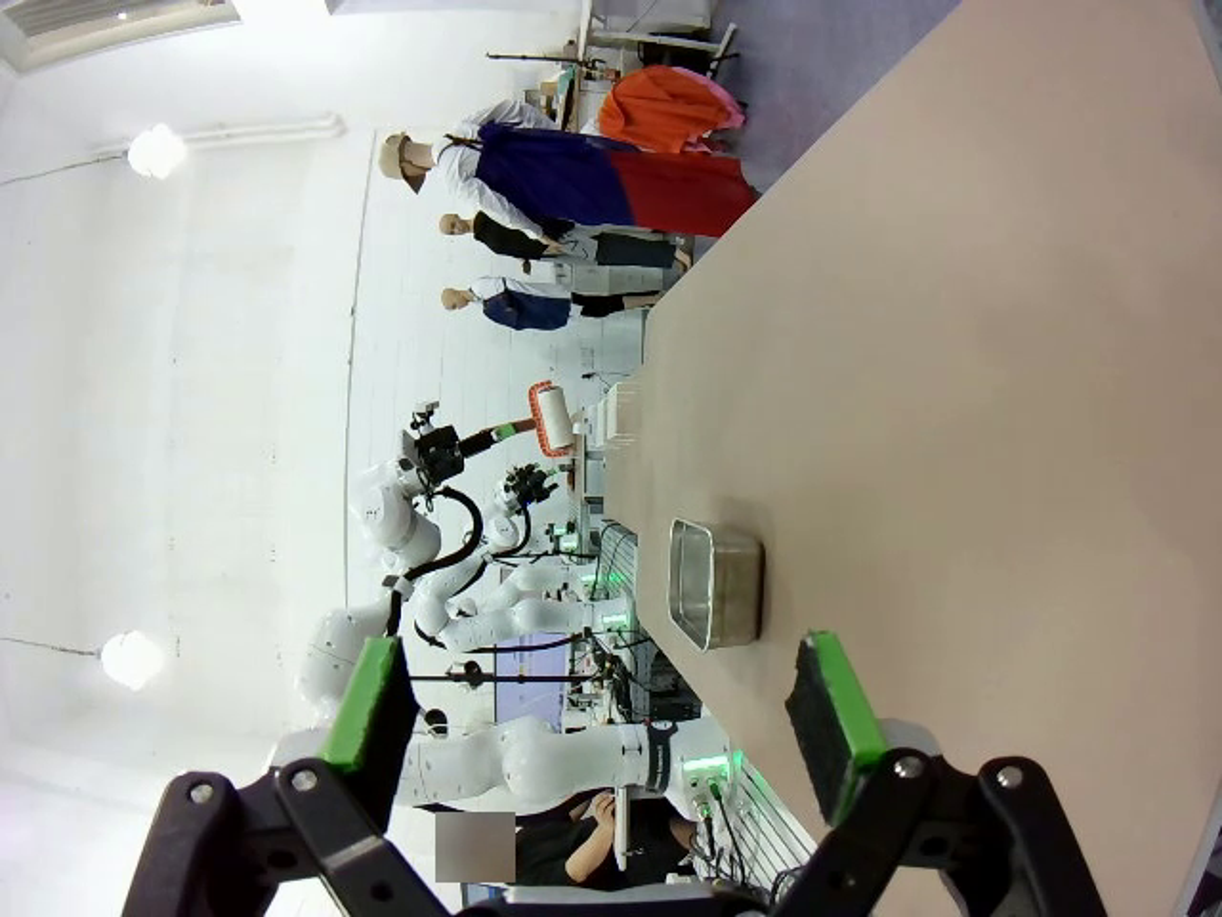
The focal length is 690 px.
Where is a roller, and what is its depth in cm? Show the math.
Position in the image: (554, 425)
Opposite edges: (543, 383), (560, 455)
Size in the image = √((560 − 543)² + (455 − 383)²) = 74 px
Physical size ≈ 12.8 cm
Depth = focal length × physical size / size in the image = 690 × 12.8 / 74 = 119.4 cm
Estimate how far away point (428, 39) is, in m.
3.734
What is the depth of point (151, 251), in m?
3.984
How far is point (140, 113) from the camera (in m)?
3.760
